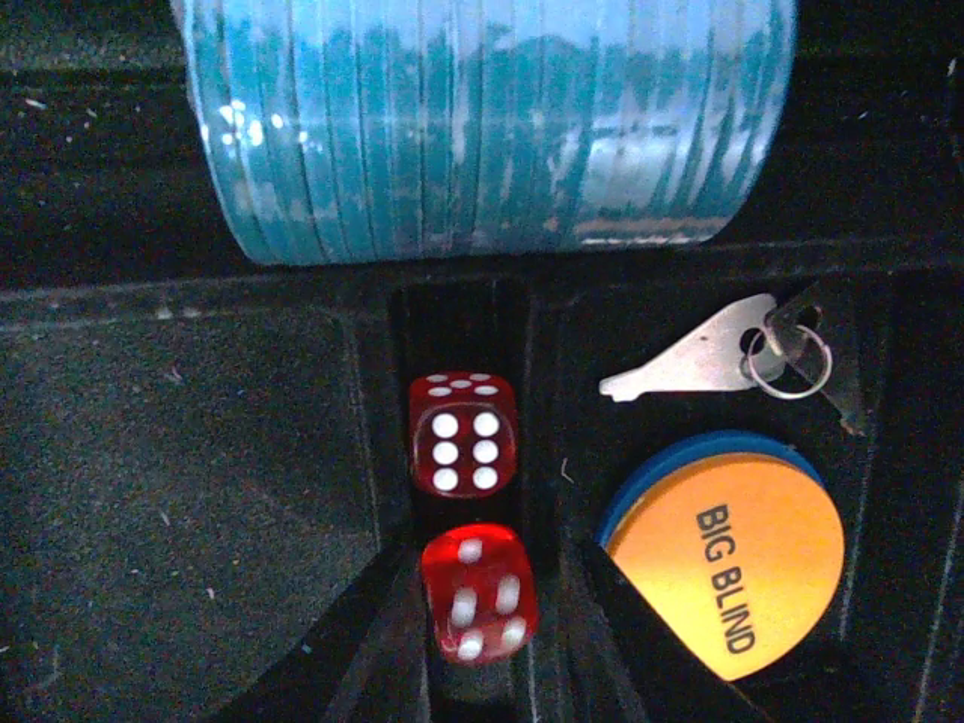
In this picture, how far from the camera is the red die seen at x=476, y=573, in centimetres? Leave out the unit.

9.2

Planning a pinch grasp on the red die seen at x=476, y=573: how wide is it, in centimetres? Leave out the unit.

1.7

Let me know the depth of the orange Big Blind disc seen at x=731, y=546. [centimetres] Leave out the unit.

10.9

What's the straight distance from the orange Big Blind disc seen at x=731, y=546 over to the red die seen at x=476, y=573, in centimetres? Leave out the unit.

5.0

